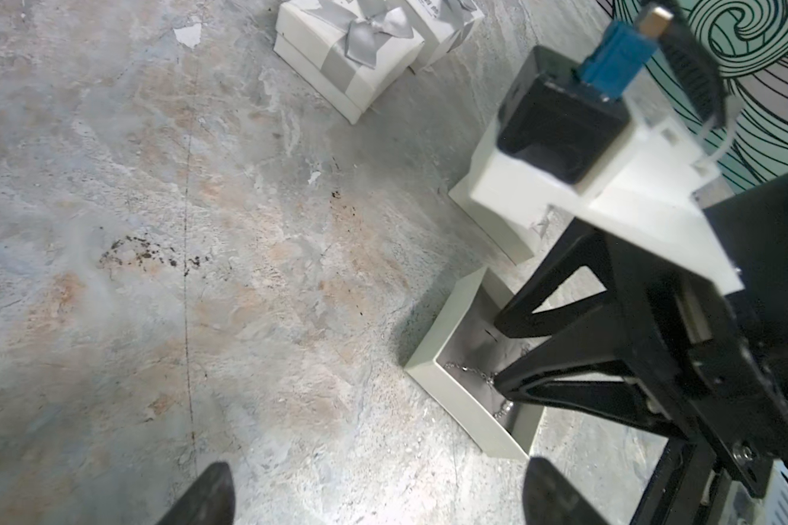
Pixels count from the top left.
How much should the claw move across and up or down to aim at the box near (308, 40)? Measure in inches.
1.7 inches left / 3.3 inches up
Tell me the along-axis distance from the gripper's tips to the box near (308, 40). Measure in inches.
8.4 inches
